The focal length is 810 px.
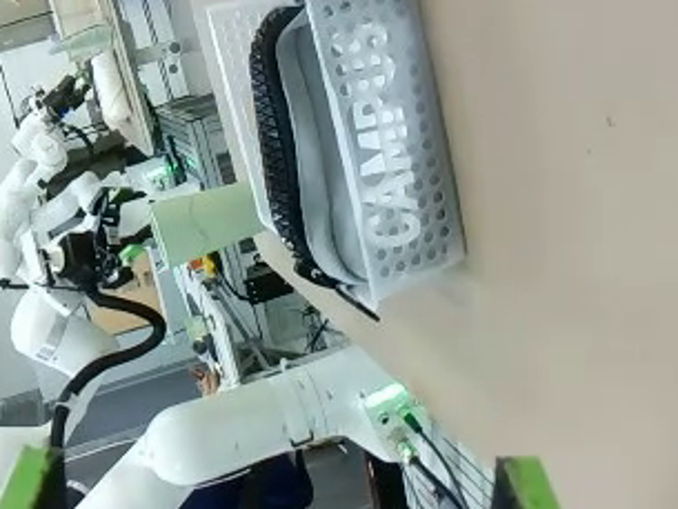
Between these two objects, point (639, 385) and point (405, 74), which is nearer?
point (639, 385)

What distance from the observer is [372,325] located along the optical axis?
78.8 centimetres

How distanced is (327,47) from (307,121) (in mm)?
70

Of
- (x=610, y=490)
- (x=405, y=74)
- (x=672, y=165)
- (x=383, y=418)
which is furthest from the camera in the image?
(x=383, y=418)

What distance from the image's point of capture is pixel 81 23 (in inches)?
89.04

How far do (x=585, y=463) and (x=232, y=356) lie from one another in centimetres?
220.6

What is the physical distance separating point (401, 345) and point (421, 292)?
0.102 metres

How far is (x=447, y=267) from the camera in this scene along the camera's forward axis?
57.2cm

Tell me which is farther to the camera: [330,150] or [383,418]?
[383,418]

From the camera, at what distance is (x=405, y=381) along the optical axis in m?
0.748

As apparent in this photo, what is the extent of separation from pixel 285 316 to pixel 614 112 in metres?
2.459

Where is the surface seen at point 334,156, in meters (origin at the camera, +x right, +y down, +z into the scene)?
(-0.002, -0.063, 0.519)

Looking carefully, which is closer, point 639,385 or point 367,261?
point 639,385

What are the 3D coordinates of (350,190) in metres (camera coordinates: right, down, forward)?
(0.007, -0.039, 0.489)

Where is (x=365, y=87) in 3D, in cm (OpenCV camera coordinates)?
(1.7, -10.0, 48.1)

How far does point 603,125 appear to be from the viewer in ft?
1.152

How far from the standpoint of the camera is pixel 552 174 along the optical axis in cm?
40.7

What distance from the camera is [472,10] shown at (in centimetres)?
42.5

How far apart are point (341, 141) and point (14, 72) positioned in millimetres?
5059

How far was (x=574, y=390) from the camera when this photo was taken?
45.2cm

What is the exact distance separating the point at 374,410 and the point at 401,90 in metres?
0.658

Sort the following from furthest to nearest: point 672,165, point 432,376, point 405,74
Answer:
point 432,376 > point 405,74 > point 672,165

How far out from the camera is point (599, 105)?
1.151 feet
